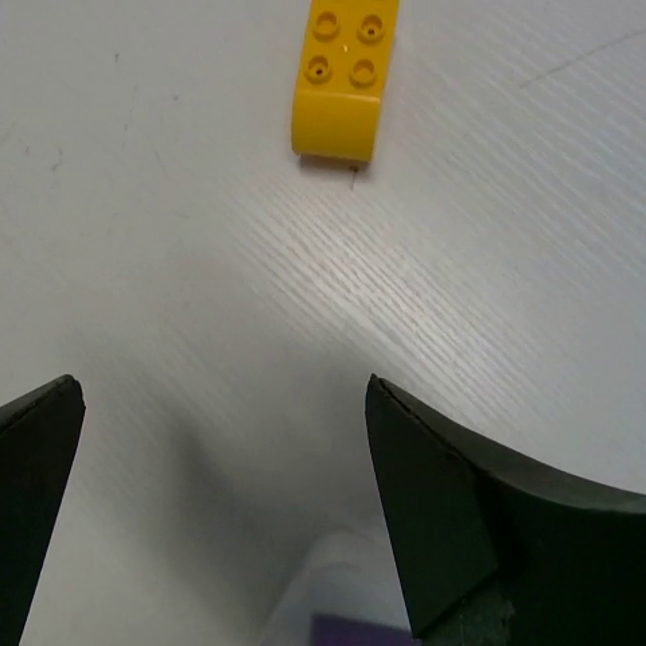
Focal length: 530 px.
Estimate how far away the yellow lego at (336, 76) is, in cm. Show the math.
Real size: about 3.1 cm
Endpoints: (299, 69), (385, 85)
Size in the image = sqrt((385 - 299)^2 + (85 - 69)^2) = 87 px
Distance = focal length * real size / size in the image = 530 * 3.1 / 87 = 18.9 cm
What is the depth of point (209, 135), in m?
0.237
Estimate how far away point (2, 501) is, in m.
0.102
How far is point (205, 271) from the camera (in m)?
0.235
